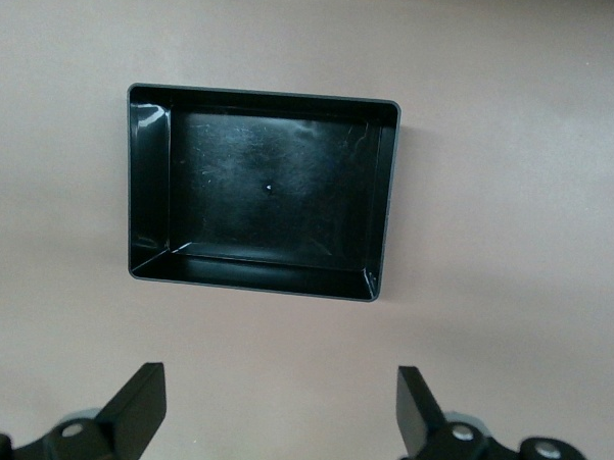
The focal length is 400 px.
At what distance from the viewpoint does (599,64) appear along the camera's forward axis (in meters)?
0.515

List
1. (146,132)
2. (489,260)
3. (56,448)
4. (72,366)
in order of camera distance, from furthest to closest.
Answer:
(72,366), (489,260), (146,132), (56,448)

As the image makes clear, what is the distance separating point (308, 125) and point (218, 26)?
185 millimetres

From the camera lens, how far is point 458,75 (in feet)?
1.747

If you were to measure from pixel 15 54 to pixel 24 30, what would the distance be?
0.037m

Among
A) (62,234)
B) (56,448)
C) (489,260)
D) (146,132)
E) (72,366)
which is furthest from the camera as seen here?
(72,366)

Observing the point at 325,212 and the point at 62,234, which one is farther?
the point at 62,234

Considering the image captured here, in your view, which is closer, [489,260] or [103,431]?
[103,431]

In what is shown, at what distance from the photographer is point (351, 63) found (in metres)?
0.541

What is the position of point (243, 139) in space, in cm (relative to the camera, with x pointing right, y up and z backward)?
(-9.0, 13.0, -56.5)

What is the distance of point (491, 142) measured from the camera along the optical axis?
0.544 m

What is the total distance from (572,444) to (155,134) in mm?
787

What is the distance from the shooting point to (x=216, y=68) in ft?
1.826

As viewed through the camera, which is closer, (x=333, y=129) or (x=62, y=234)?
(x=333, y=129)

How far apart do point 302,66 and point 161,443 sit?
0.652 meters

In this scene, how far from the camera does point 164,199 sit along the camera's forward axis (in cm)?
58.0

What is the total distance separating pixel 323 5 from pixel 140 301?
20.29 inches

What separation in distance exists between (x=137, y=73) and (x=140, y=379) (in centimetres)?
54.6

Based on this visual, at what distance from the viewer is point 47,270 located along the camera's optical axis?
632 millimetres

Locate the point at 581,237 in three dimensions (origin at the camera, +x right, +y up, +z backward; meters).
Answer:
(0.393, -0.010, -0.556)

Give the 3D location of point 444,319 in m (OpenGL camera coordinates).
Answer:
(0.209, -0.136, -0.594)

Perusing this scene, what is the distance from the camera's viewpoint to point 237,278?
529 mm

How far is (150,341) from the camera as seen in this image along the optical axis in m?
0.639
